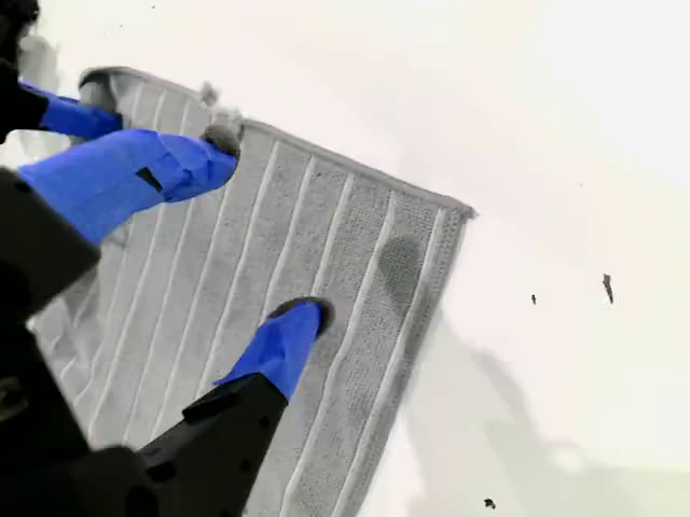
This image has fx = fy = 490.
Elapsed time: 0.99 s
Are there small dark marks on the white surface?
Yes, there are

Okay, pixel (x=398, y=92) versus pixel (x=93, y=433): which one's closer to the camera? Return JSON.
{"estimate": "pixel (x=398, y=92)"}

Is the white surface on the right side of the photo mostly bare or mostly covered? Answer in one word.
Bare

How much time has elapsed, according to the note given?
0.99 s

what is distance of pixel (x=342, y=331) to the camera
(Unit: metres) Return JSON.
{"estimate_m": 0.208}

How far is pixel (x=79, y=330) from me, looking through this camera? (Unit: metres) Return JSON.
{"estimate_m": 0.313}

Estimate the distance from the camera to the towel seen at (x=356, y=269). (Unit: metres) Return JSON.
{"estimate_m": 0.207}

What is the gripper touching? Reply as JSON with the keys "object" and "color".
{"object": "cloth", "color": "gray"}

